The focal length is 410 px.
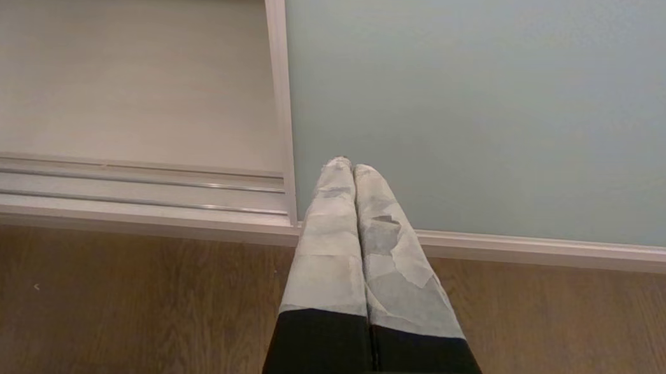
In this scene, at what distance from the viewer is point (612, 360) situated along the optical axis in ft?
2.265

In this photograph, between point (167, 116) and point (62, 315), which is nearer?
point (62, 315)

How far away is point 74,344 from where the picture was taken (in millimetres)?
638

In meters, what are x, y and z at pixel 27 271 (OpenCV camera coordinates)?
(-0.535, 0.149, 0.686)

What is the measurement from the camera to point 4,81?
2.545ft

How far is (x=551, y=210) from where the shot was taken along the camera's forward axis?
1.956 feet

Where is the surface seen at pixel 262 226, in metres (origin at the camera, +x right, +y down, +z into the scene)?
(-0.120, 0.066, 0.691)

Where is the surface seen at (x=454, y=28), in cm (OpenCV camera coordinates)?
(9.6, -12.5, 33.3)

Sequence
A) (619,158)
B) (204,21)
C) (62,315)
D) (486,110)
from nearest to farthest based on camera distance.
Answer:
(486,110) → (619,158) → (62,315) → (204,21)

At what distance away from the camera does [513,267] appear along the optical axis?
0.753 meters

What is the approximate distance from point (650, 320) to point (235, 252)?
735mm

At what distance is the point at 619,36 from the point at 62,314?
82.2cm

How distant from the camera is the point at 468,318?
27.68 inches

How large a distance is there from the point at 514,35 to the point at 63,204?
0.710m

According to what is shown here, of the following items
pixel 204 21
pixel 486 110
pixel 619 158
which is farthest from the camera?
pixel 204 21

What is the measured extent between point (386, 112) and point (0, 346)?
0.709 metres

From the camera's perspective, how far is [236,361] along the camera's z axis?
0.645 metres

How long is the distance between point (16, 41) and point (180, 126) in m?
0.427

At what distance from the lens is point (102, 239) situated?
2.373 feet

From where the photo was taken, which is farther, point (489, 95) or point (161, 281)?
point (161, 281)

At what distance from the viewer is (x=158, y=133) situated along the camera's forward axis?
74.5 centimetres

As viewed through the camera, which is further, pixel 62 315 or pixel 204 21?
pixel 204 21

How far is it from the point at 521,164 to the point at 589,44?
0.178 metres
